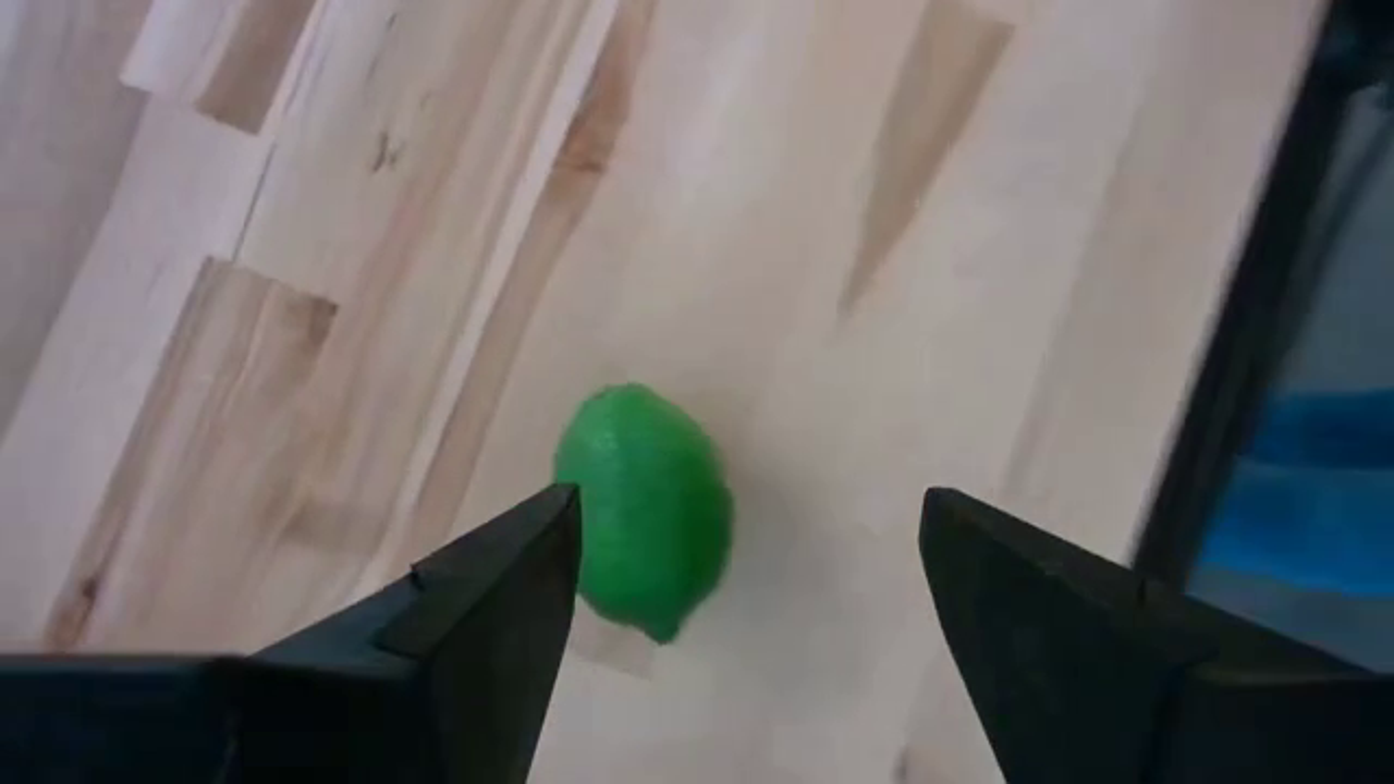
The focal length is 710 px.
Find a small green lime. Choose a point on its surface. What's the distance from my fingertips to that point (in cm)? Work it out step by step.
Where the fingertips would meet: pixel (767, 521), depth: about 11.0 cm
Small green lime: pixel (643, 512), depth: about 17.0 cm
Forward = object depth - fingertip depth = 17.0 - 11.0 = 6.0 cm
Right of the fingertips: about -2.4 cm
Down from the fingertips: about 0.9 cm
Total distance = sqrt(forward^2 + right^2 + down^2) = sqrt(6.0^2 + (-2.4)^2 + 0.9^2) = 6.5 cm
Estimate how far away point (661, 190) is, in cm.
22.9
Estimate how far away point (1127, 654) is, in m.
0.064
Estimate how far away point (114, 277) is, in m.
0.213
